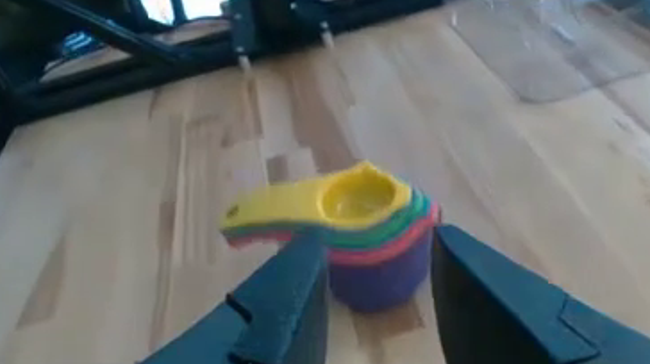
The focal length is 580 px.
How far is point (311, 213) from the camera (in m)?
0.367
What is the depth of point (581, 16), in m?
0.486
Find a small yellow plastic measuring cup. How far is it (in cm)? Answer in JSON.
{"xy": [345, 200], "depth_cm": 38.6}
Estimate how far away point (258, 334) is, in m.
0.064
